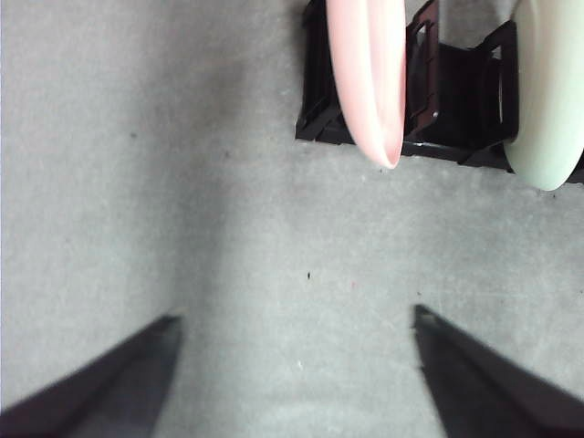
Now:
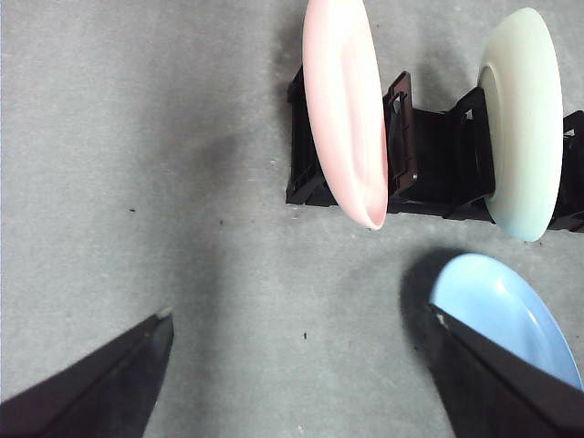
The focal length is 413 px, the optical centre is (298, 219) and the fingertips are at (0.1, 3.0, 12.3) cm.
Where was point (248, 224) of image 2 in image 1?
[255, 159]
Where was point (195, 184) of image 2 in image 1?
[200, 112]
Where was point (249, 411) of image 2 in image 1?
[250, 346]
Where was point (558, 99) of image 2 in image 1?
out of view
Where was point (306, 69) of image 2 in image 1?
out of view
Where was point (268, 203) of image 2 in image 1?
[276, 138]
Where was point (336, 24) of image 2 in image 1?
out of view
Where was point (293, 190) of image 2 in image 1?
[303, 124]
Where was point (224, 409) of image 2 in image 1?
[224, 342]
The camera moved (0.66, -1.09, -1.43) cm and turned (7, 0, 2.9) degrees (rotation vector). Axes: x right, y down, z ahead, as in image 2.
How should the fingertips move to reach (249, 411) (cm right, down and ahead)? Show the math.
Same point in image 1: (250, 346)
Lens distortion: small
Without the rotation = (250, 346) rotated by (-7, 0, -2.9) degrees = (256, 406)
Parallax in x = 256 - 249 = 7 px, too small to triangulate
Depth by eye ~ 33.4 cm
Right of the camera = (x - centre x) * depth / focal length = (249 - 298) * 33.4 / 413 = -4.0 cm
Down from the camera = (y - centre y) * depth / focal length = (411 - 219) * 33.4 / 413 = 15.5 cm
Offset = (right, down, depth) - fingertips = (-4.0, 15.5, 33.4) - (0.1, 3.0, 12.3) = (-4.1, 12.5, 21.1) cm
Is that point where the fingertips would close? no
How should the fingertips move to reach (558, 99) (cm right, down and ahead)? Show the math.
Same point in image 1: out of view, so can't triangulate
Depth by eye ~ 27.9 cm
Right of the camera ~ 17.4 cm
Down from the camera ~ -8.0 cm
Offset = (right, down, depth) - fingertips = (17.4, -8.0, 27.9) - (0.1, 3.0, 12.3) = (17.3, -11.0, 15.6) cm
Is that point where the fingertips would close? no
